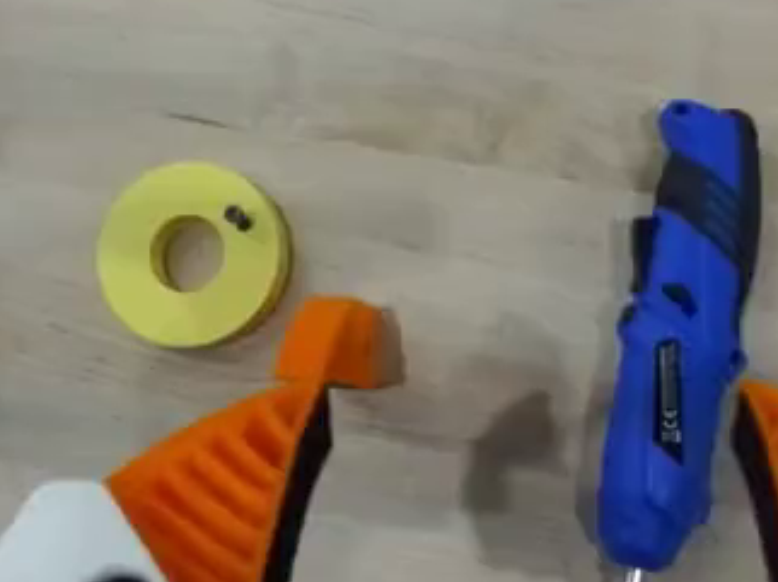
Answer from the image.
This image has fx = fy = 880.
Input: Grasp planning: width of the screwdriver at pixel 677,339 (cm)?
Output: 5.4
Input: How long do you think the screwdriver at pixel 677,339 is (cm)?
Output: 19.9
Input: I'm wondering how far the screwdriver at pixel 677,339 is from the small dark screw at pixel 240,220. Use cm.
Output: 20.7
